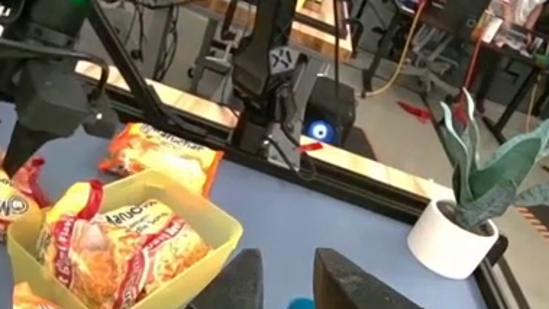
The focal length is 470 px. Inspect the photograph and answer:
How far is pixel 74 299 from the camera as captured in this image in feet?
1.054

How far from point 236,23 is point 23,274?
1.223m

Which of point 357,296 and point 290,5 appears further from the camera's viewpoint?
point 290,5

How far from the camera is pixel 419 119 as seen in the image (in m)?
4.014

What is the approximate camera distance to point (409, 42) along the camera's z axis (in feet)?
12.933

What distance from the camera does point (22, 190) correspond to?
1.462ft

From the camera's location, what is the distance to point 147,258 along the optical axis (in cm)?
33.0

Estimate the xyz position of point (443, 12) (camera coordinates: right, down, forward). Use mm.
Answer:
(1308, -1092, 3808)

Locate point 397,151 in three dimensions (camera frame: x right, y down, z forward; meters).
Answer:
(0.821, -0.014, 3.216)

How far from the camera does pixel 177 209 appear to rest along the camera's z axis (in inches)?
19.52

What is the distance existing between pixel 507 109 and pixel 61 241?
15.407 feet

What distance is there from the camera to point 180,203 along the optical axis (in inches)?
19.48

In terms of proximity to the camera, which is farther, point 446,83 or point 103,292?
point 446,83

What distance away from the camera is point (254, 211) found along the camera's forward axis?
616 mm

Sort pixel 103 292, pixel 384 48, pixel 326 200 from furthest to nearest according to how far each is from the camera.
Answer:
pixel 384 48 → pixel 326 200 → pixel 103 292

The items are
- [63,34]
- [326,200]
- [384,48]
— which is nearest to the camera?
[63,34]

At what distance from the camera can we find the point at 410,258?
0.647 m

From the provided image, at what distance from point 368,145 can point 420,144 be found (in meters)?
0.593

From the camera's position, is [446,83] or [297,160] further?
[446,83]

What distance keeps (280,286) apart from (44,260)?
25.4 centimetres

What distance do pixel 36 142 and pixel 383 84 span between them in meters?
3.922

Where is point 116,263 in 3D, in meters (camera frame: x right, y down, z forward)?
(-0.109, 0.075, 0.317)

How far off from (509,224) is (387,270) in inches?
109.54
